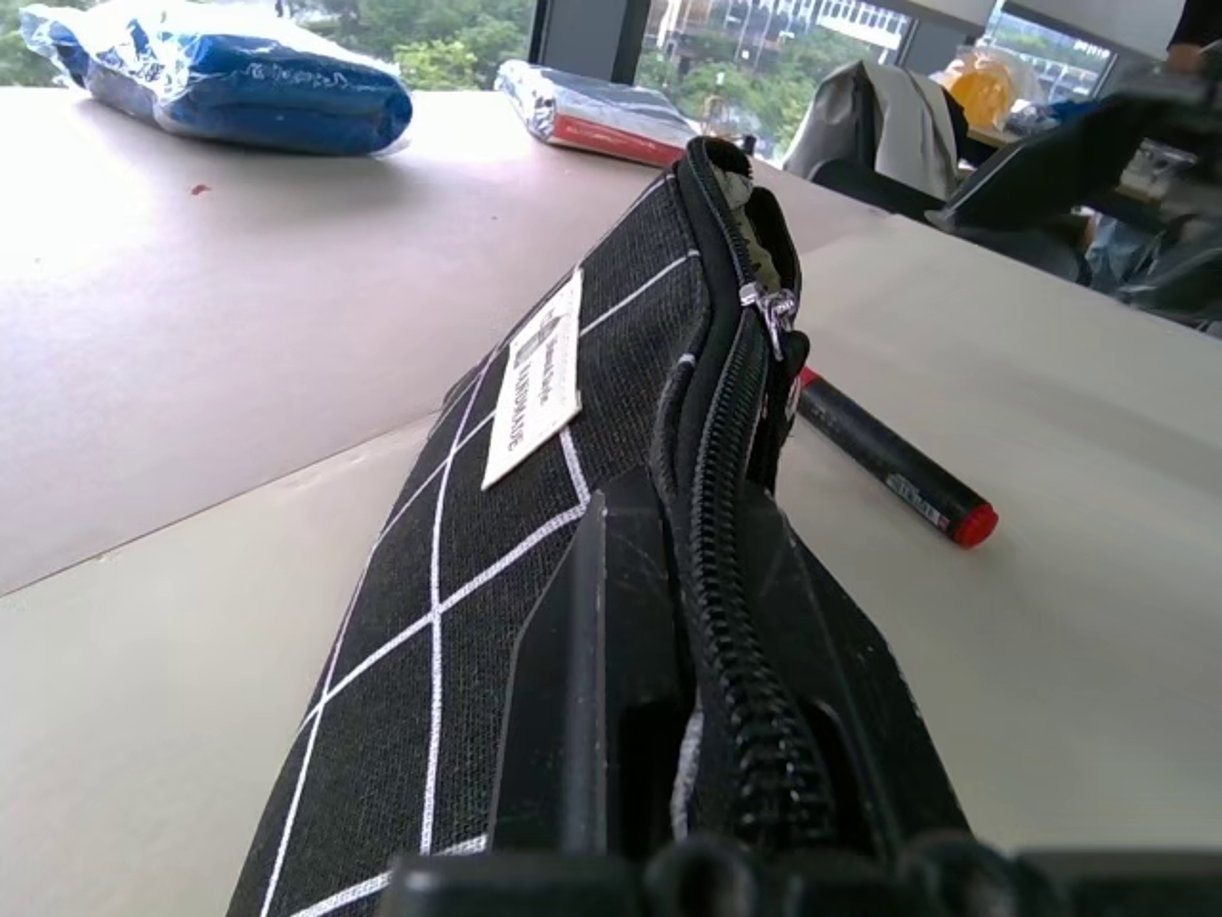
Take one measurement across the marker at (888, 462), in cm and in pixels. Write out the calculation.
Physical span: about 1.7 cm
Endpoints: (877, 478), (905, 441)
Span in pixels = sqrt((905 - 877)^2 + (478 - 441)^2) = 46 px
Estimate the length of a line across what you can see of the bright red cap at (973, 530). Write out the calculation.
Physical span: about 1.7 cm
Endpoints: (959, 545), (994, 510)
Span in pixels = sqrt((994 - 959)^2 + (545 - 510)^2) = 49 px
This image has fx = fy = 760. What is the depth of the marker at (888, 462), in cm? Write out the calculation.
Depth = focal length * physical span / span in pixels = 760 * 1.7 / 46 = 28.1 cm
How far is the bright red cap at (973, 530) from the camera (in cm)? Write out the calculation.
Depth = focal length * physical span / span in pixels = 760 * 1.7 / 49 = 26.4 cm
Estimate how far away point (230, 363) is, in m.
0.26
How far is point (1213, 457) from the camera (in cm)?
39.1
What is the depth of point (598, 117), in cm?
59.5
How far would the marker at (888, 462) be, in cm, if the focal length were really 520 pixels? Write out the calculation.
Depth = focal length * physical span / span in pixels = 520 * 1.7 / 46 = 19.2 cm
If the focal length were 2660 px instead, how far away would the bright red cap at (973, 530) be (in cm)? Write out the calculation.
Depth = focal length * physical span / span in pixels = 2660 * 1.7 / 49 = 92.3 cm
